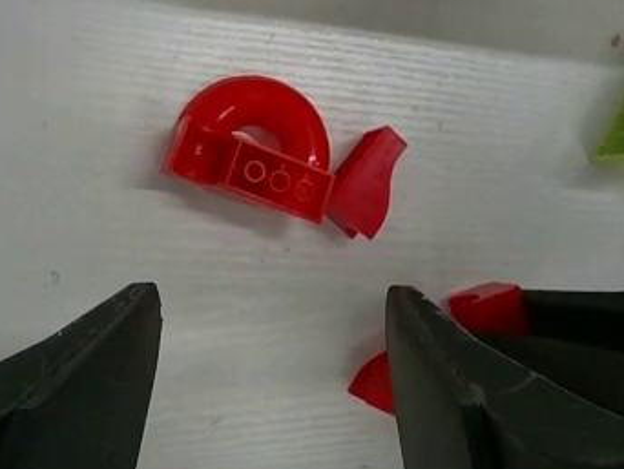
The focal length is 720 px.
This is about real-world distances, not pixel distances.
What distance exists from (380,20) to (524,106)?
6.2 centimetres

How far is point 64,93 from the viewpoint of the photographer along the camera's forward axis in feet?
0.67

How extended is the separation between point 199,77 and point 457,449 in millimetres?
159

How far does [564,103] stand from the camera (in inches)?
10.29

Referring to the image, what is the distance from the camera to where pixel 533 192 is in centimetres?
25.8

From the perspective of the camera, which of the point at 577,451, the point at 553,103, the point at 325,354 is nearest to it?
the point at 577,451

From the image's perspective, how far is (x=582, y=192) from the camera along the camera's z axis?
26.5 cm

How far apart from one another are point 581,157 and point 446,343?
18.3cm

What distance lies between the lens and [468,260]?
0.818 feet

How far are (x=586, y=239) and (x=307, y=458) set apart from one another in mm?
130

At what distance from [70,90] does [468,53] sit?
5.26 inches

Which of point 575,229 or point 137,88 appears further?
point 575,229

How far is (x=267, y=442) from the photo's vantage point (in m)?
0.23

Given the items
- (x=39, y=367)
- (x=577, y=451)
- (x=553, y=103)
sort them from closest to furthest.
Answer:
1. (x=577, y=451)
2. (x=39, y=367)
3. (x=553, y=103)

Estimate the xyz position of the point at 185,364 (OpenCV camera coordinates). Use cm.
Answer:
(-3.8, 3.9, 21.8)

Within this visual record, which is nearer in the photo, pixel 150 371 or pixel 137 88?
pixel 150 371

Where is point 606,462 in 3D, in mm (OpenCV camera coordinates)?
(19, 15, 46)

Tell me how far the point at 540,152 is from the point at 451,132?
1.47 inches

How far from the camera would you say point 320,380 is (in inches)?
9.15

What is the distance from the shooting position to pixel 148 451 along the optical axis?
0.21 meters

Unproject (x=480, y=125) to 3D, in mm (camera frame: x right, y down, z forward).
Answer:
(59, -39, 250)

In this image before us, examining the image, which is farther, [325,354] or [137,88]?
[325,354]

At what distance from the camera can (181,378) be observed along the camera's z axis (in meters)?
0.22
